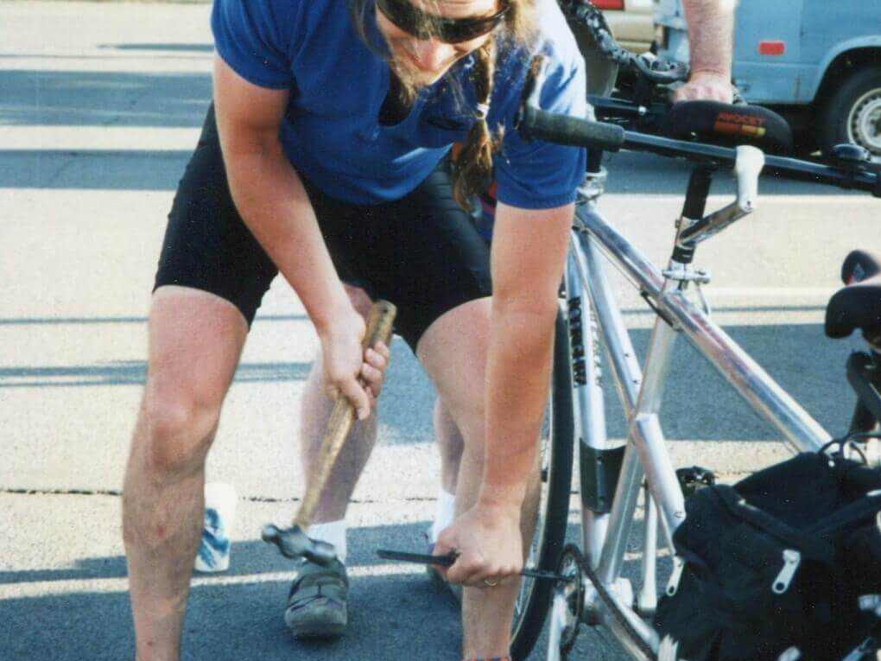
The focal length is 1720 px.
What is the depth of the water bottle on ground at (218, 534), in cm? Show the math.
Edges: (222, 483), (210, 574)
Real size ≈ 22.5 cm
Size in pixels = √((222 - 210)² + (574 - 483)²) = 92 px
Distance = focal length · real size / size in pixels = 1720 · 22.5 / 92 = 420.7 cm
